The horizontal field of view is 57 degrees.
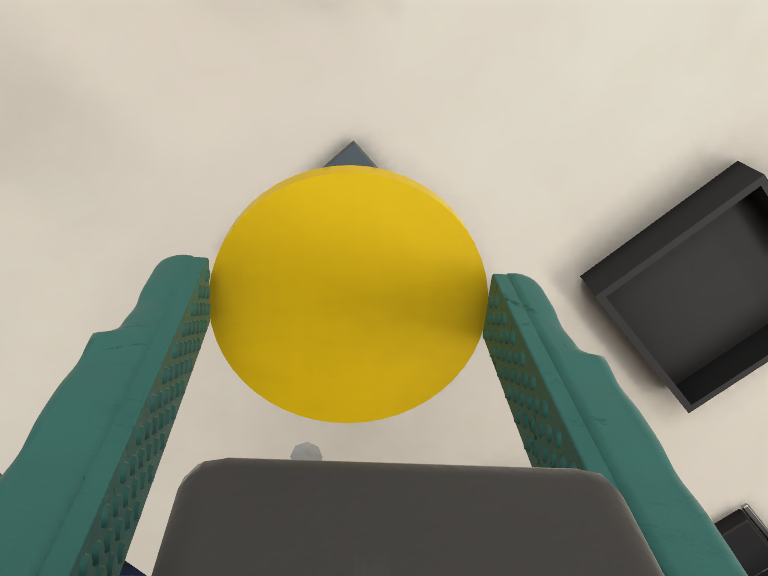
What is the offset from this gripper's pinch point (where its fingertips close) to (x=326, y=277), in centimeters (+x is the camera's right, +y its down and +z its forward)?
(-0.5, -0.5, -0.4)

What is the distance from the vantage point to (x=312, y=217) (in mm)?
159

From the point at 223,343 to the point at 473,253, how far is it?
6.3cm

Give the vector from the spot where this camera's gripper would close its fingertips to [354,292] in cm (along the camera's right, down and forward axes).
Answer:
(0.1, -0.1, -0.1)

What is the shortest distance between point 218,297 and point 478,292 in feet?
0.20

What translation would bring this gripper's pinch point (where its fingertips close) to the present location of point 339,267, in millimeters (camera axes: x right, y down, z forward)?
(-2, -7, -4)

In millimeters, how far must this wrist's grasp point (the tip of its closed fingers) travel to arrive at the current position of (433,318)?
21

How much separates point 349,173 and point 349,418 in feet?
0.21

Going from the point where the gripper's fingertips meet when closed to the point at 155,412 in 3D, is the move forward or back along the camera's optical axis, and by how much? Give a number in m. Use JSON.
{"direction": "back", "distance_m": 0.052}

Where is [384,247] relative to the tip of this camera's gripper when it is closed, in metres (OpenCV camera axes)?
(0.008, -0.011, -0.006)

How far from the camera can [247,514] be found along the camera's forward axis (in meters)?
0.04

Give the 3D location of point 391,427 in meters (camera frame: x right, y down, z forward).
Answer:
(0.005, 0.085, 0.433)

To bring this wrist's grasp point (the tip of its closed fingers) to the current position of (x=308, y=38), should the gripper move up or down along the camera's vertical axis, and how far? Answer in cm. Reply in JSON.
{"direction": "up", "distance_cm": 12.0}

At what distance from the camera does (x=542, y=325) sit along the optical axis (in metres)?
0.14

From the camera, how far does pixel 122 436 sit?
0.10 meters

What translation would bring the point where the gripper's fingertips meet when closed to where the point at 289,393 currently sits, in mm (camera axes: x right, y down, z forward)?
(-16, 24, 9)

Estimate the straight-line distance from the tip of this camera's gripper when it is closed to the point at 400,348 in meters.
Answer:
0.02

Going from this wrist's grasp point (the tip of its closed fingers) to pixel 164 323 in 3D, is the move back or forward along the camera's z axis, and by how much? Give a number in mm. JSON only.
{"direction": "back", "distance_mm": 37}

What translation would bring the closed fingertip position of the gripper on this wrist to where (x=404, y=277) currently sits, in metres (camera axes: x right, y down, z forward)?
(0.013, -0.005, -0.002)

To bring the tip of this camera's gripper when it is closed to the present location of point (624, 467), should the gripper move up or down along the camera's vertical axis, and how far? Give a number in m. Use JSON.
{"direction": "down", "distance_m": 0.024}
